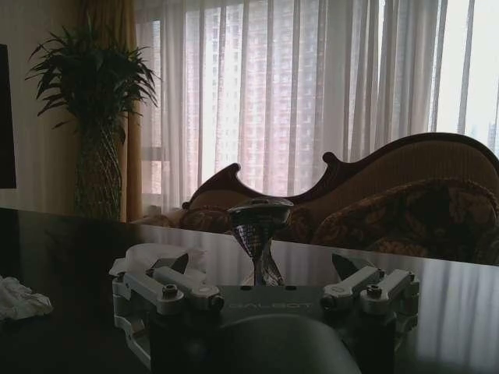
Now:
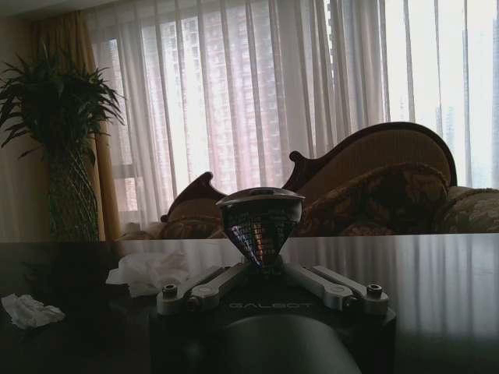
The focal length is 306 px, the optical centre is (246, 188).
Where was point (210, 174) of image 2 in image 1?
[237, 166]
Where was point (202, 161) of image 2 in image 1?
[230, 153]
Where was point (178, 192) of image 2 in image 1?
[202, 181]
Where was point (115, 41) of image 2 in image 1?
[158, 22]
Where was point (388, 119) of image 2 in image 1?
[434, 129]
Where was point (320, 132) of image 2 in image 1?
[357, 136]
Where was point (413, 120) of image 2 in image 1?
[462, 132]
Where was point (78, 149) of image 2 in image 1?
[109, 126]
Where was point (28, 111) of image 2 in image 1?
[66, 82]
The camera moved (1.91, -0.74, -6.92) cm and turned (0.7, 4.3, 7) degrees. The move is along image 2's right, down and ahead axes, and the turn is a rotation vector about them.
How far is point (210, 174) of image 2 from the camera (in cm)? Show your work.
Match in image 1: (237, 166)
Lens distortion: small
Without the rotation = (237, 166) rotated by (-0.7, -4.3, -7) degrees = (212, 172)
Disparity in x = 212 - 210 = 2 px, too small to triangulate
Depth by eye ~ 190.3 cm
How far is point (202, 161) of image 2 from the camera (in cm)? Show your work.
Match in image 1: (230, 153)
Lens distortion: small
Without the rotation = (230, 153) rotated by (-0.7, -4.3, -7) degrees = (203, 160)
Disparity in x = 203 - 202 = 1 px, too small to triangulate
Depth by eye ~ 250.8 cm
